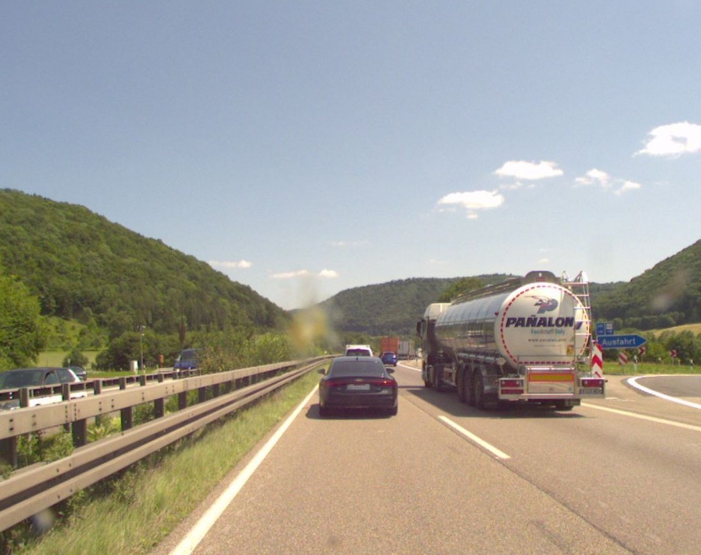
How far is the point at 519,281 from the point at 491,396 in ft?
9.54

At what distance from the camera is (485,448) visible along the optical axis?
9668 mm

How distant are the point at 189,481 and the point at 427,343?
2121 cm

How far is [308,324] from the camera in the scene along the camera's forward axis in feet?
129

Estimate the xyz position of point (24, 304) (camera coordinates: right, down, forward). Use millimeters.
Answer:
(-25862, 2242, 51068)

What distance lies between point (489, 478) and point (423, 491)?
3.44 ft

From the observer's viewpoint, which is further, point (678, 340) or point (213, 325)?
point (678, 340)

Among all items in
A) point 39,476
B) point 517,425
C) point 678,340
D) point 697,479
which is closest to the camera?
point 39,476

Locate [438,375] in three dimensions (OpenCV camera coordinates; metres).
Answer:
(3.33, 3.67, 24.31)

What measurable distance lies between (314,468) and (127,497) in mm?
3107

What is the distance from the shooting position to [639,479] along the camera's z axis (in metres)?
7.22

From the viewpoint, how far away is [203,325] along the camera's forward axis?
71.2ft

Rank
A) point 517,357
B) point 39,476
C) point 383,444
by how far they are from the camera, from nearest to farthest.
point 39,476
point 383,444
point 517,357

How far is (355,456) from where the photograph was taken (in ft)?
29.6

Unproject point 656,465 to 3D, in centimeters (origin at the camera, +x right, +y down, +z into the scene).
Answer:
(386, 235, 806)

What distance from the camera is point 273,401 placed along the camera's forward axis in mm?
17435

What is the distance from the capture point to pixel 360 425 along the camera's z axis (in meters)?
12.9

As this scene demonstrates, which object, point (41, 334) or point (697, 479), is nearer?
point (697, 479)

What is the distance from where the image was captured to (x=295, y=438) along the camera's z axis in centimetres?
1100

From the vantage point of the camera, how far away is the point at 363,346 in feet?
109

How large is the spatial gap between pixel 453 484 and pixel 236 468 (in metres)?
2.84

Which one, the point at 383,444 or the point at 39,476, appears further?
the point at 383,444

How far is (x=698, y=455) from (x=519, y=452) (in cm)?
239
